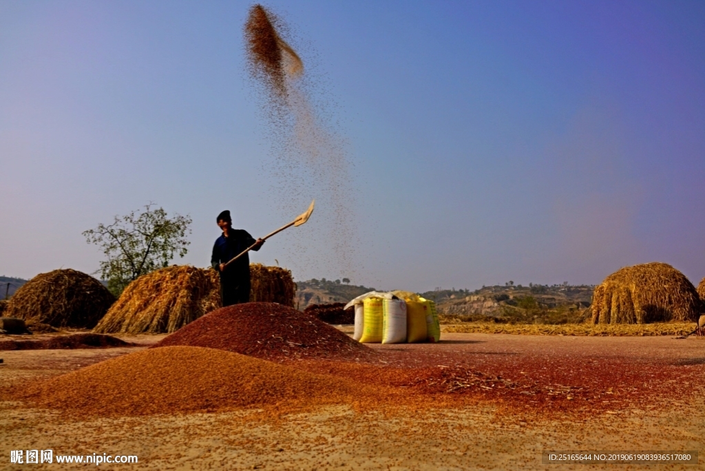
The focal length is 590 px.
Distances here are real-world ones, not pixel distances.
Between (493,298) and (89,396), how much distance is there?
3710 centimetres

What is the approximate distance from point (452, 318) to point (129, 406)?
21528mm

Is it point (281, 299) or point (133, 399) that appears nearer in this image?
point (133, 399)

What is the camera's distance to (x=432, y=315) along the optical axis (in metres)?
12.5

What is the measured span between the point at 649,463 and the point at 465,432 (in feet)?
3.16

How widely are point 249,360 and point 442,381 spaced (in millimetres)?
1741

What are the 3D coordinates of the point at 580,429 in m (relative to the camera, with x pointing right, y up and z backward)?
(1.40, -1.19, -3.60)

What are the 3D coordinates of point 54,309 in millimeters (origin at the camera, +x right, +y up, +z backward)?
(-7743, -1924, -15281)

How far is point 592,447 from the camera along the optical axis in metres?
3.20

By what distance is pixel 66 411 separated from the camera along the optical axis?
414cm

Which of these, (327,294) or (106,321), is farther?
(327,294)

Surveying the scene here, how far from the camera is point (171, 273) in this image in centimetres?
1449

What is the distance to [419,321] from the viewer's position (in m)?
12.1

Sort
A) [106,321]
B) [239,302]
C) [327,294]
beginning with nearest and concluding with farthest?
[239,302], [106,321], [327,294]

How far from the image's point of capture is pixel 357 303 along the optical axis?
40.2 ft

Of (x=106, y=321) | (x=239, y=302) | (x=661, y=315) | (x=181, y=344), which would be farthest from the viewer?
(x=661, y=315)

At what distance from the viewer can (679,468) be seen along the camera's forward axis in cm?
286

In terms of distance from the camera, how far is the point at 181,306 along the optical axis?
44.7 feet

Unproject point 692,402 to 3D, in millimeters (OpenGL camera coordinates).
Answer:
(2604, -1280, -4504)

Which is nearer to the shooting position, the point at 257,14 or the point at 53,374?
the point at 53,374

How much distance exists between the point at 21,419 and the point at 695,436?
13.8ft

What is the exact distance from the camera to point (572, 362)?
25.0 feet

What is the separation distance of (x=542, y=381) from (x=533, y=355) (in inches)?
135
